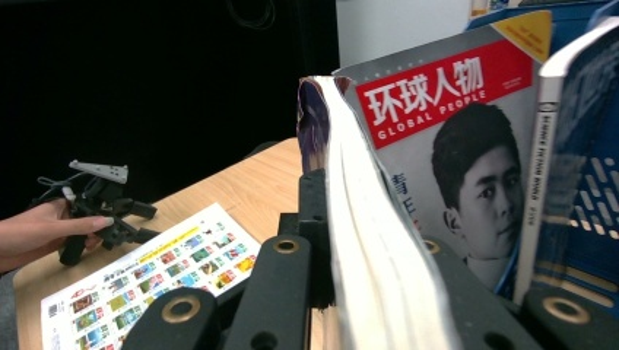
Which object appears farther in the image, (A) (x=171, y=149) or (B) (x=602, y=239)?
(A) (x=171, y=149)

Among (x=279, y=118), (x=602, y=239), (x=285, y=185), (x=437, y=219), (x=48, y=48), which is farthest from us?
(x=279, y=118)

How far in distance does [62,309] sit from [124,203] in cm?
17.7

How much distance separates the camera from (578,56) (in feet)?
0.547

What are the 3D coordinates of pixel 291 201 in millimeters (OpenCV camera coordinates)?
(-30, 48, 561)

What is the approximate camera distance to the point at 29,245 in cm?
41.7

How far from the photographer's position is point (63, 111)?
1175 millimetres

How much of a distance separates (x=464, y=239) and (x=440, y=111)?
0.361 feet

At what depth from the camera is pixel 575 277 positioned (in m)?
0.346

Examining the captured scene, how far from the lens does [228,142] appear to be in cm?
176.6

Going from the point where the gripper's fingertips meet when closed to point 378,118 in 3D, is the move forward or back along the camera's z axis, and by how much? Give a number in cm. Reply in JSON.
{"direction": "forward", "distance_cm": 12.2}

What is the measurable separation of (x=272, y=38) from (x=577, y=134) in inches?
65.12

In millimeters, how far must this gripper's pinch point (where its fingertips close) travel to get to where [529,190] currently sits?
119

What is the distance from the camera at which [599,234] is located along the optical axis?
327mm

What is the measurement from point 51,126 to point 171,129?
17.81 inches

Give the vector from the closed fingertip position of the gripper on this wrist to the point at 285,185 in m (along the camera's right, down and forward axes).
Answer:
(-0.053, 0.015, 0.501)

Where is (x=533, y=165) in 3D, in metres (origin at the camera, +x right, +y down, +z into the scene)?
(0.113, -0.005, 0.158)

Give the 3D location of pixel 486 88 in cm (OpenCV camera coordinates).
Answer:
(15.7, -7.6, 27.7)

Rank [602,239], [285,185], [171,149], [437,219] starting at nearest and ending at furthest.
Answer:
[437,219]
[602,239]
[285,185]
[171,149]

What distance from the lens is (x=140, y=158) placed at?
1.446 metres

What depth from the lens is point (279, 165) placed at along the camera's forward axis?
69.1 centimetres

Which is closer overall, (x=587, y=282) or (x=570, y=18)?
(x=570, y=18)

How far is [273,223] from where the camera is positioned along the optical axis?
0.511 metres

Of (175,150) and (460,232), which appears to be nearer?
(460,232)

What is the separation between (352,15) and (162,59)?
990 millimetres

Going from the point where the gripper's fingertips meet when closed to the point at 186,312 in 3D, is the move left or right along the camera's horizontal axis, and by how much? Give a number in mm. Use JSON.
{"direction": "left", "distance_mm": 31}

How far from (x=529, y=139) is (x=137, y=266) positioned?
502mm
